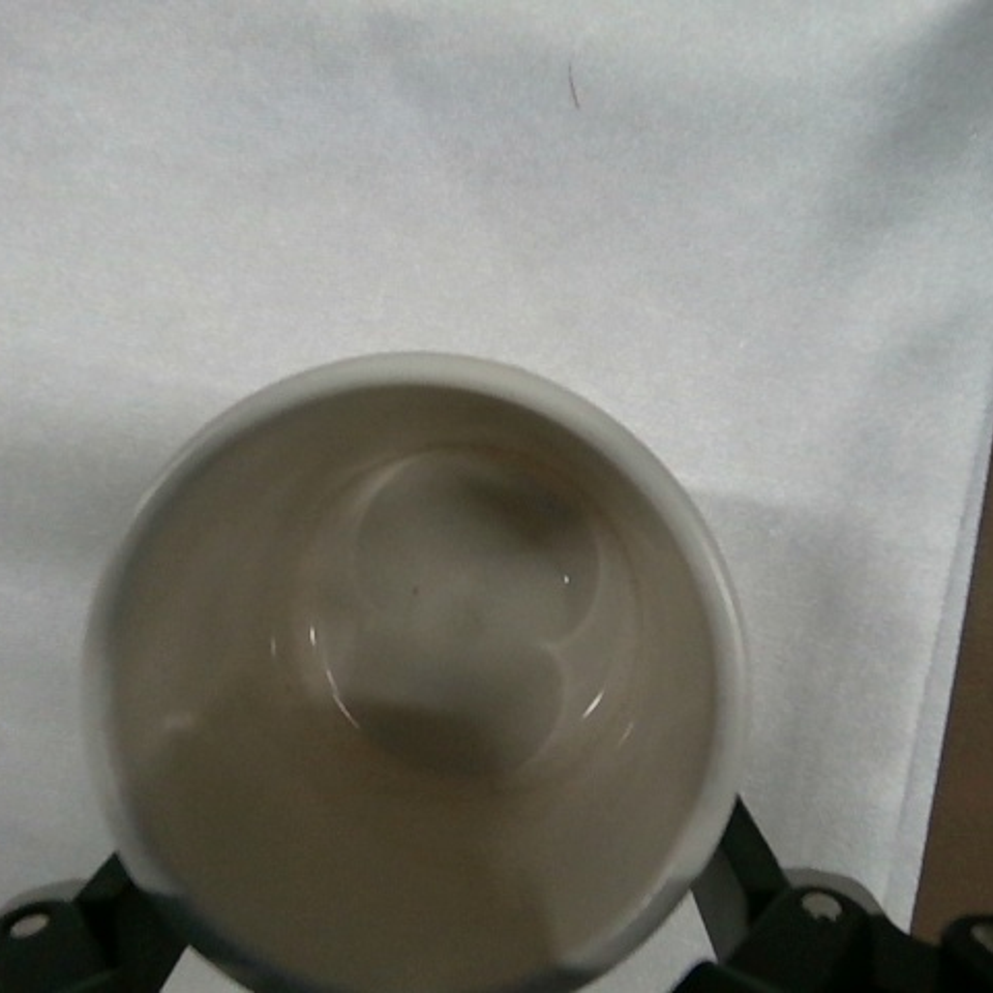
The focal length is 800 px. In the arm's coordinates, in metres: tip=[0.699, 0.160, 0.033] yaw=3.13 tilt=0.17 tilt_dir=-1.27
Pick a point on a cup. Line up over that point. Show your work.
Cup: pixel (416, 681)
Where the gripper would land: (466, 758)
Offset right in the picture ≈ -0.012 m
Offset up in the picture ≈ 0.018 m
Picture right, in the arm's axes = (cos(yaw), sin(yaw)) = (cos(3.13), sin(3.13)) = (-1.000, 0.012)
Picture up, in the arm's axes = (-sin(yaw), cos(yaw)) = (-0.012, -1.000)
Move = offset right × picture right + offset up × picture up = -0.012 × (-1.000, 0.012) + 0.018 × (-0.012, -1.000) = (0.012, -0.018) m
Goal = tip + move = (0.699, 0.160) + (0.012, -0.018) = (0.711, 0.142) m
Length of the move = √(0.012² + (-0.018)²) = 0.022 m
Lined up before moving (within 0.02 m)? 0.022 ≥ 0.02, so no
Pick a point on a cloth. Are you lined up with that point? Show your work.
Cloth: pixel (731, 218)
Where the gripper would land: (466, 758)
Offset right in the picture ≈ 0.065 m
Offset up in the picture ≈ 0.128 m
Picture right, in the arm's axes = (cos(yaw), sin(yaw)) = (cos(3.13), sin(3.13)) = (-1.000, 0.012)
Picture up, in the arm's axes = (-sin(yaw), cos(yaw)) = (-0.012, -1.000)
Move = offset right × picture right + offset up × picture up = 0.065 × (-1.000, 0.012) + 0.128 × (-0.012, -1.000) = (-0.067, -0.127) m
Goal = tip + move = (0.699, 0.160) + (-0.067, -0.127) = (0.632, 0.033) m
Length of the move = √((-0.067)² + (-0.127)²) = 0.144 m
Lined up (within 0.02 m)? 0.144 ≥ 0.02, so no
